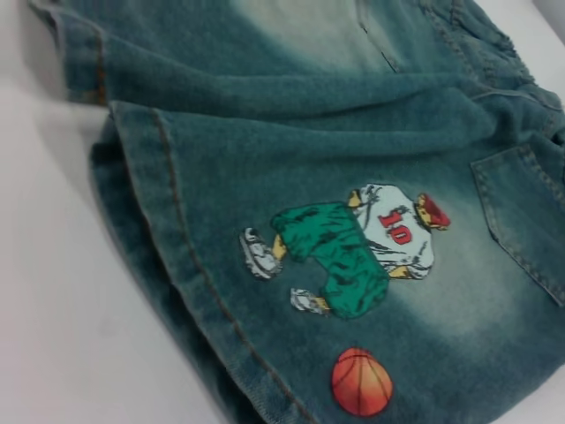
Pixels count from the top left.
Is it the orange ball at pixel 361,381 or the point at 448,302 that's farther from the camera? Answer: The point at 448,302
